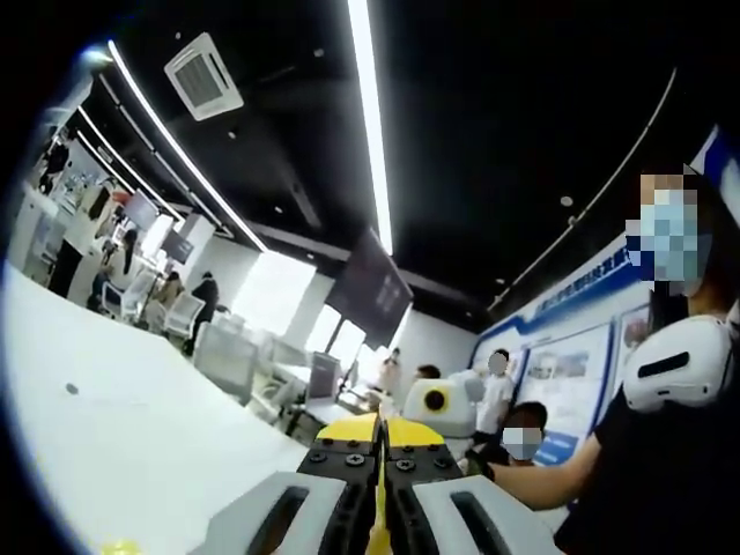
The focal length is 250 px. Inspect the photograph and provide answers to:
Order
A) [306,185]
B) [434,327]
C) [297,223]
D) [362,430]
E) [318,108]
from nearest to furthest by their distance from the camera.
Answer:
[362,430] → [318,108] → [306,185] → [297,223] → [434,327]

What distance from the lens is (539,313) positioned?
7.844 feet

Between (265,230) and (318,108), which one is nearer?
(318,108)

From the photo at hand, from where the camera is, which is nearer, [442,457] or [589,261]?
[442,457]

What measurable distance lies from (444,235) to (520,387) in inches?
75.52

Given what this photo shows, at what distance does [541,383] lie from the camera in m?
1.731

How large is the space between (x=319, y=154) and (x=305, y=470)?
272.5cm

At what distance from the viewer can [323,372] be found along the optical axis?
3.351 ft

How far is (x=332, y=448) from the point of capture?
74mm

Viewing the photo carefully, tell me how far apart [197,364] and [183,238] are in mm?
2571

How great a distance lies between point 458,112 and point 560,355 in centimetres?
206.3

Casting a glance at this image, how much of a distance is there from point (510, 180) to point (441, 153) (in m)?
0.635

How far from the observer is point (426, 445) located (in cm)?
7.6

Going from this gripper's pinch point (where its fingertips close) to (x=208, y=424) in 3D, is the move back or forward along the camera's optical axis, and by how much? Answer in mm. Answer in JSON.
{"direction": "forward", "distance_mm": 384}

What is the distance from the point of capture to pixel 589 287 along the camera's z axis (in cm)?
152.2

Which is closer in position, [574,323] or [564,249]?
[574,323]

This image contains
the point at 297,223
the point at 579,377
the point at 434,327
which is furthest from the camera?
the point at 434,327

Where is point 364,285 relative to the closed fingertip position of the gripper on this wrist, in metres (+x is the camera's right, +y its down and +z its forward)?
(-0.070, -0.126, 0.875)

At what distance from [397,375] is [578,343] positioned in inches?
132.70

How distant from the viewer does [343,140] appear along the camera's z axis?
1908 mm

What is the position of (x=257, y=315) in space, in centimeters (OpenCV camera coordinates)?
(-275.0, 25.4, 488.9)

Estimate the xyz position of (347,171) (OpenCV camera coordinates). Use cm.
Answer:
(-37.6, -141.5, 234.2)

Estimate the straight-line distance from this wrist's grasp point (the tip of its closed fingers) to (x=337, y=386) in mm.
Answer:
1140

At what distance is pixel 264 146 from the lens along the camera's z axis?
212.9 centimetres

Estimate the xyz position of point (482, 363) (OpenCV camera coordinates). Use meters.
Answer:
(1.610, 0.966, 3.628)

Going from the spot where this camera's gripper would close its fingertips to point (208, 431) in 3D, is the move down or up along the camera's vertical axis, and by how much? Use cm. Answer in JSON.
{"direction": "down", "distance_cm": 30.1}

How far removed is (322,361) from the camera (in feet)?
3.291
